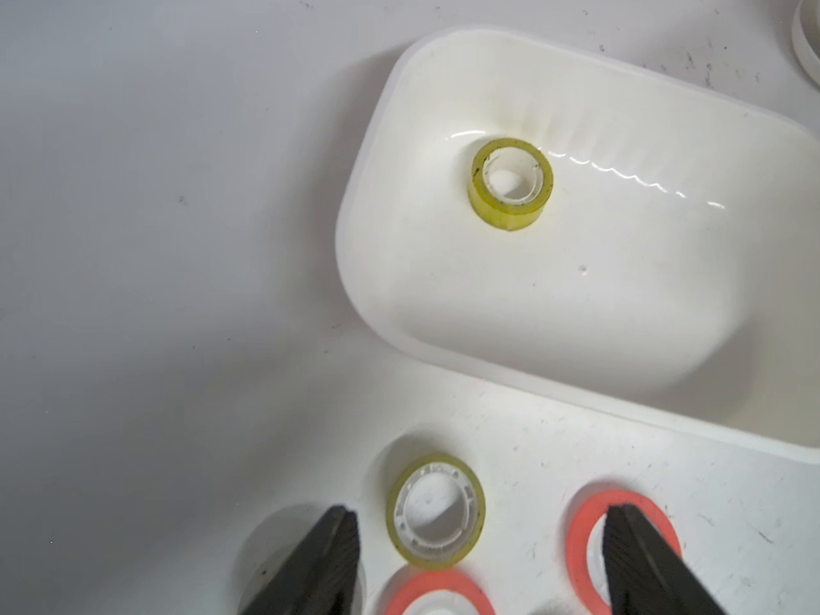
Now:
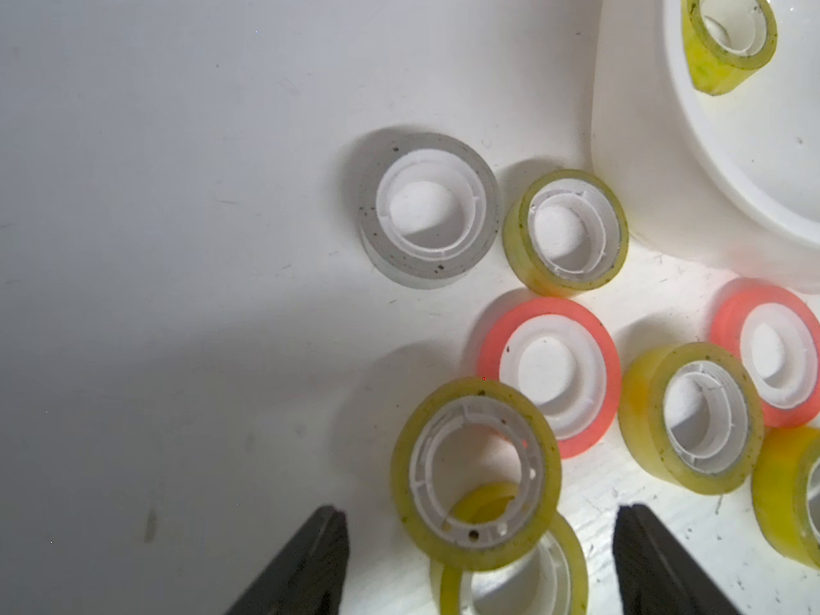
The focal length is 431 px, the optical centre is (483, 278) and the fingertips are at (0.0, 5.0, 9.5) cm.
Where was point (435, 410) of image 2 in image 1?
out of view
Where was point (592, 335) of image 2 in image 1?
[474, 605]
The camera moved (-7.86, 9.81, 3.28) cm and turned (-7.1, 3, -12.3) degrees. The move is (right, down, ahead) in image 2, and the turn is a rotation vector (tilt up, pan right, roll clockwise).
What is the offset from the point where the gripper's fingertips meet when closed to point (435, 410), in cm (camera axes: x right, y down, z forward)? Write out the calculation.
In image 1: out of view, so can't triangulate
Depth ≈ 12.7 cm
Right of the camera ≈ -1.4 cm
Down from the camera ≈ 3.7 cm
Offset = (right, down, depth) − fingertips = (-1.4, 3.7, 12.7) − (0.0, 5.0, 9.5) = (-1.4, -1.3, 3.2) cm
Between the fingers? no
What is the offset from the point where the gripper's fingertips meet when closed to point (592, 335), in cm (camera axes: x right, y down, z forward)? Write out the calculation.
In image 1: (474, 605)
Lens distortion: small
With the camera's turn undone = (474, 605) rotated by (7.1, -3, 12.3) degrees = (394, 519)
Shift in x = 394 − 592 = -198 px
Pixels from centre = 394 − 483 = -89 px
Depth = (focal length × move right − pixels from centre × move ahead) / shift = (431 × (-7.86) − (-89) × 3.28) / (-198) = (-3387.66 − (-291.92)) / (-198) = -3095.74 / (-198) = 15.6 cm
Right of the camera ≈ 4.0 cm
Down from the camera ≈ 1.9 cm
Offset = (right, down, depth) − fingertips = (4.0, 1.9, 15.6) − (0.0, 5.0, 9.5) = (4.0, -3.1, 6.1) cm
Between the fingers? no
